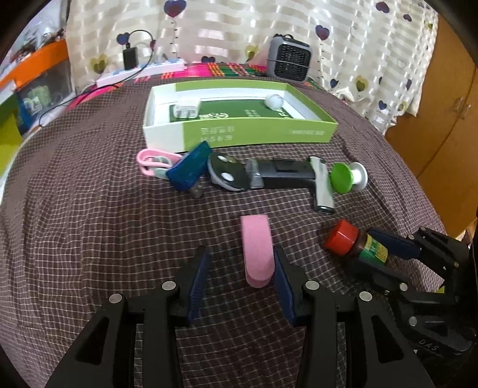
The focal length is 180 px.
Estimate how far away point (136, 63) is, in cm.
33.1
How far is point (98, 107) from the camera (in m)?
0.23
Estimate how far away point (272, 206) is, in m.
0.16
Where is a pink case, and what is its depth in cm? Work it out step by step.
Position in the image: (257, 251)
Endpoints: (254, 215), (261, 287)
Size in pixels = sqrt((261 - 254)^2 + (287 - 215)^2) = 72 px
Physical size ≈ 4.9 cm
Depth = focal length * physical size / size in pixels = 180 * 4.9 / 72 = 12.3 cm
